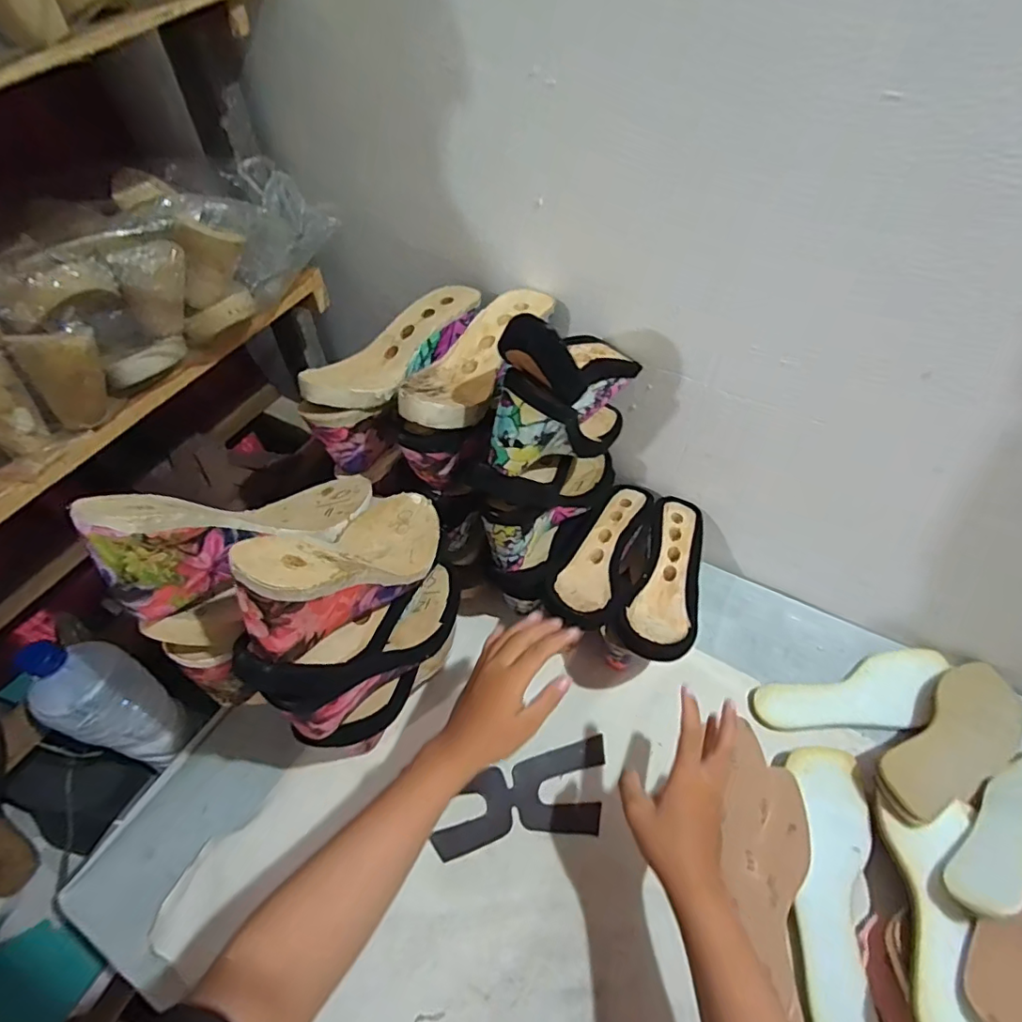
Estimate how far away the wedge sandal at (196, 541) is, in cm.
46.0
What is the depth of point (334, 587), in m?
0.403
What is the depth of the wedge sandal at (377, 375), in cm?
58.3
